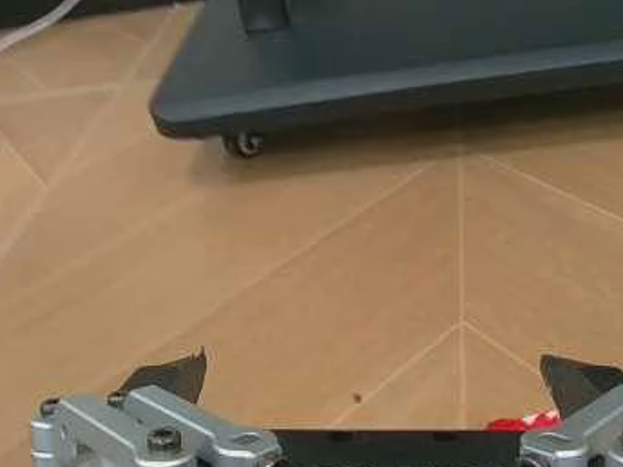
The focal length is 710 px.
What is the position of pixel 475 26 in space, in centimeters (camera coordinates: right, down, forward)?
(13.5, -17.0, 56.9)

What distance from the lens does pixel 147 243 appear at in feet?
1.940

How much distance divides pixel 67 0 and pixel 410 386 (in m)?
0.830

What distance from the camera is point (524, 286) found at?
458mm

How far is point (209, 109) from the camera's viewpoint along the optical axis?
22.41 inches

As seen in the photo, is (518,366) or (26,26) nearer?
(518,366)

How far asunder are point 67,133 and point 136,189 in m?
0.170

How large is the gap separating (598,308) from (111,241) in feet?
1.275

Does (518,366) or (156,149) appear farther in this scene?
(156,149)

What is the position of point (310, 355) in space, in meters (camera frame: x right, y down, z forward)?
(0.000, 0.078, 0.459)

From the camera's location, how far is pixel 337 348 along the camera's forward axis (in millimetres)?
457

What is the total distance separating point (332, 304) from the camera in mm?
488

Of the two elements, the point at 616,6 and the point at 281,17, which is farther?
the point at 281,17

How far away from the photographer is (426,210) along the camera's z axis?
539 mm

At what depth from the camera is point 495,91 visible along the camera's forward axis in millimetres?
524

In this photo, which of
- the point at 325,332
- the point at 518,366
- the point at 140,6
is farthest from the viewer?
the point at 140,6

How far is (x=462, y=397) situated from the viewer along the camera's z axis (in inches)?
16.02

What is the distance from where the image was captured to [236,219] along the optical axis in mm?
587

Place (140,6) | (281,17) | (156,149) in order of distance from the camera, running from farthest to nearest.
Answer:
1. (140,6)
2. (156,149)
3. (281,17)

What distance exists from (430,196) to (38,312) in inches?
12.41

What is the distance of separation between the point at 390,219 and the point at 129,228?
22.8 centimetres

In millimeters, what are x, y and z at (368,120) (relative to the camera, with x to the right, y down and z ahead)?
(54, -105, 656)

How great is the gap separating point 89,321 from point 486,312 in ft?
0.947
